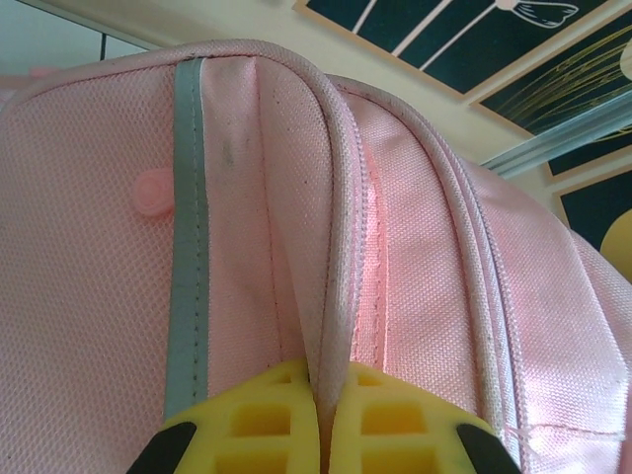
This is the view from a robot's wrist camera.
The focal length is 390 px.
The distance from the camera to the spot at (437, 351) is 10.0 centimetres.
The range from the camera to the spot at (563, 204) is 74.9 centimetres.
The camera sees the spot at (471, 392) at a depth of 9.6 centimetres.
The depth of the spot at (351, 374) is 8.1 centimetres.
For the spot at (419, 255) versus the spot at (346, 373), the deeper object is the spot at (419, 255).
